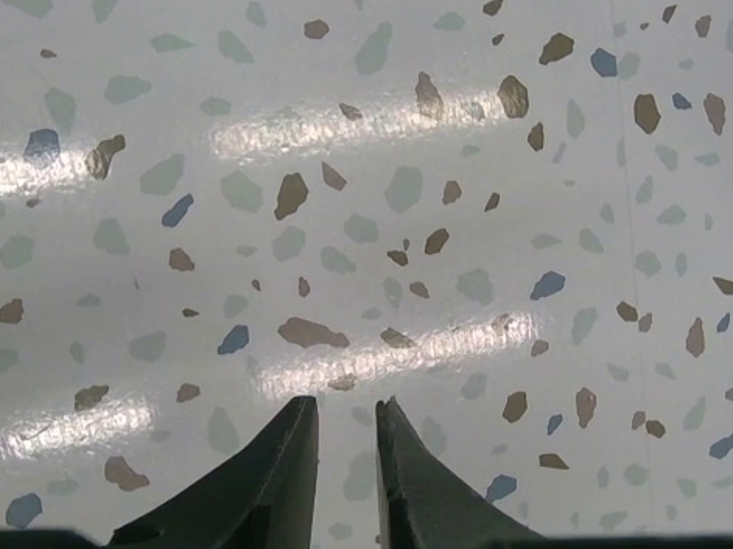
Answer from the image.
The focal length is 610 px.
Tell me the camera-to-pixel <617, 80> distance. 289 mm
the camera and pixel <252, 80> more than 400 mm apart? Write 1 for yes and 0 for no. 0
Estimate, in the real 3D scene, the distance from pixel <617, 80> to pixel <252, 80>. 170 mm
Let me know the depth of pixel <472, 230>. 279 mm
